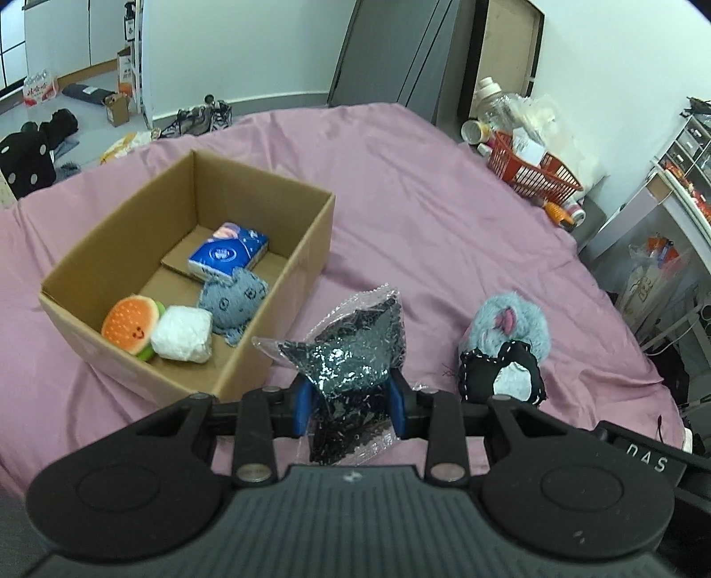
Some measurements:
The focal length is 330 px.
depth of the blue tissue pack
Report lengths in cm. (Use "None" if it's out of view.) 28.0 cm
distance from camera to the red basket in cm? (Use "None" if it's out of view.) 52.1 cm
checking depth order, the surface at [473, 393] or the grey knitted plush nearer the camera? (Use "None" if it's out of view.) the surface at [473, 393]
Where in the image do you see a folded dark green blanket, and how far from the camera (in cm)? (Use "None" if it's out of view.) None
